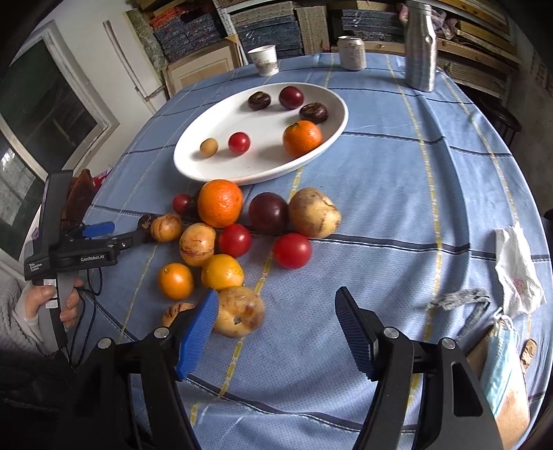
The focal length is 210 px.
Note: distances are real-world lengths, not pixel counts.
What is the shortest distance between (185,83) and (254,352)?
1.679 metres

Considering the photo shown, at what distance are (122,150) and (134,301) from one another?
135.9 cm

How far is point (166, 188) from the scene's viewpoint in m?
0.300

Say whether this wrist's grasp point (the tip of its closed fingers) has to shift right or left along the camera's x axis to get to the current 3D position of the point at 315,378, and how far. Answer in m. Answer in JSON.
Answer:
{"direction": "right", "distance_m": 0.028}

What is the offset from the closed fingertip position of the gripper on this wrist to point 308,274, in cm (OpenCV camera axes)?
(2.5, -0.4, 5.2)

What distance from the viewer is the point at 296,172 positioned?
0.242 m

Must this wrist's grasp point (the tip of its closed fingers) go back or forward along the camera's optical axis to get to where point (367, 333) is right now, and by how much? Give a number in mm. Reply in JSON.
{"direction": "back", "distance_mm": 55}

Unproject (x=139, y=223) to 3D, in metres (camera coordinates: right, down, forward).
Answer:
(-0.185, -0.017, 0.241)

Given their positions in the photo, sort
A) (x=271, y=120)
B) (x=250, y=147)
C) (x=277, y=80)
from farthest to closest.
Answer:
(x=277, y=80)
(x=271, y=120)
(x=250, y=147)

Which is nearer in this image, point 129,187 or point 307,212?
point 307,212

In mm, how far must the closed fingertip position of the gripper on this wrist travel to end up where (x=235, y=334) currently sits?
56

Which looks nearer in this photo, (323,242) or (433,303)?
(433,303)

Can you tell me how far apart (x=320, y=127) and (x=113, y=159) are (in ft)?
4.543

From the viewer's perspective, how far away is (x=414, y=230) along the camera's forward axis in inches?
6.82

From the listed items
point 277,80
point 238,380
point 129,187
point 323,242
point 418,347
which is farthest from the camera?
point 277,80

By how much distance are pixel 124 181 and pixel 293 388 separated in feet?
1.576

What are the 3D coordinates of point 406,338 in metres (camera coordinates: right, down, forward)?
(0.052, 0.041, 0.068)

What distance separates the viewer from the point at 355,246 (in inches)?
7.20

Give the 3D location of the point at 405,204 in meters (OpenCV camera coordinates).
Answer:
(0.130, -0.032, 0.188)

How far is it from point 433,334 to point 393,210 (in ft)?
0.403

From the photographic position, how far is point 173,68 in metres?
1.051

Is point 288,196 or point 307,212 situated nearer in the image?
point 307,212

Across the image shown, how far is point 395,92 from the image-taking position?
0.971 feet

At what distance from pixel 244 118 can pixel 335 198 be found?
0.754 ft

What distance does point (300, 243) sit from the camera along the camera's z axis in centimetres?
16.9

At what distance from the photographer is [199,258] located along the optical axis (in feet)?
0.598

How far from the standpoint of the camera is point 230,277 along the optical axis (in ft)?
0.556
